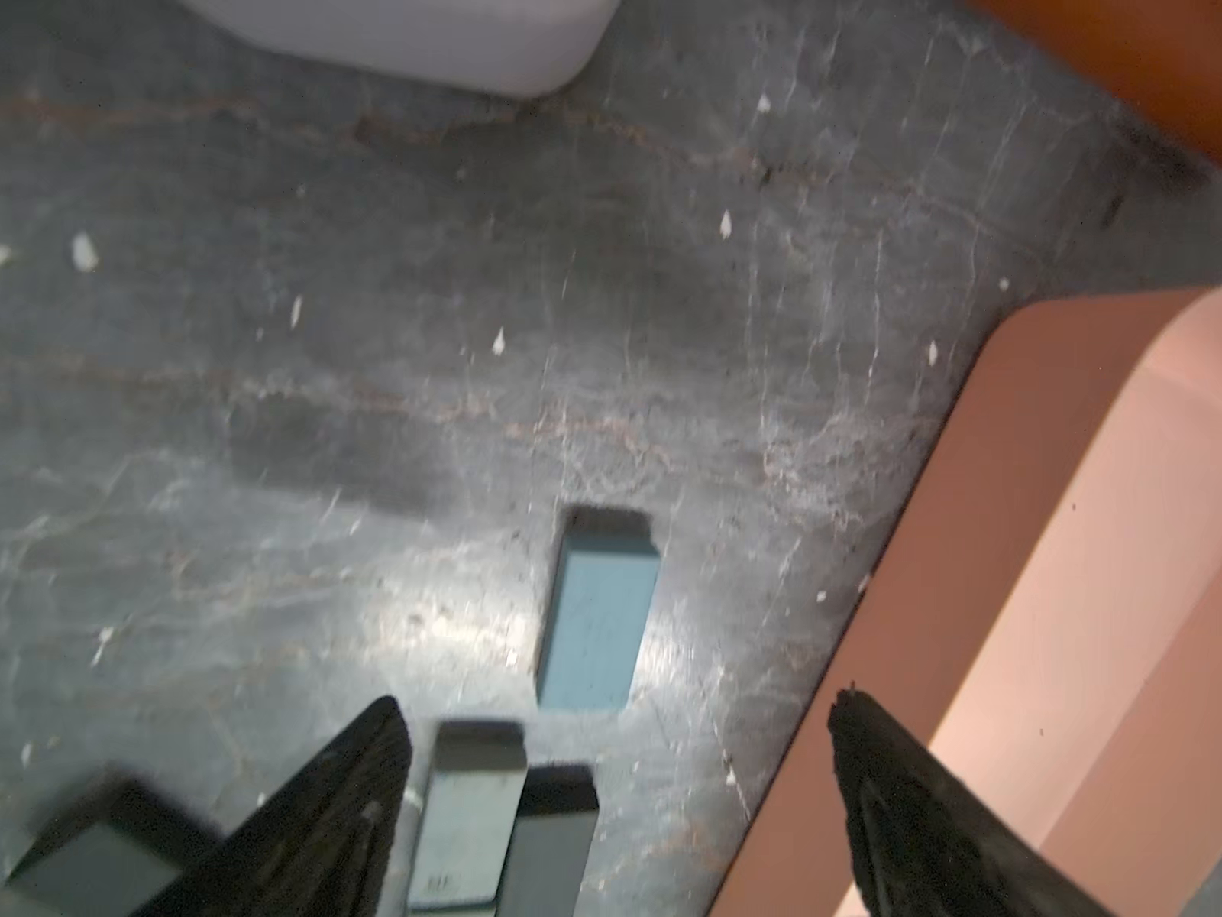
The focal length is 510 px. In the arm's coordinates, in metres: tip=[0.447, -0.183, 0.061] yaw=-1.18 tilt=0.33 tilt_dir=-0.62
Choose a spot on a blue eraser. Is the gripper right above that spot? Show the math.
Blue eraser: pixel (605, 565)
Spot straight below the gripper: (581, 615)
Error right in the picture ~ 0.006 m
Error up in the picture ~ 0.013 m
Picture right, in the arm's axes = (cos(yaw), sin(yaw)) = (cos(-1.18), sin(-1.18)) = (0.381, -0.925)
Picture up, in the arm's axes = (-sin(yaw), cos(yaw)) = (0.925, 0.381)
Move = error right * picture right + error up * picture up = 0.006 * (0.381, -0.925) + 0.013 * (0.925, 0.381) = (0.014, -0.001) m
Target = tip + move = (0.447, -0.183) + (0.014, -0.001) = (0.461, -0.184) m
Distance to move = sqrt(0.014**2 + (-0.001)**2) = 0.014 m
Lined up (within 0.02 m)? 0.014 < 0.02, so yes
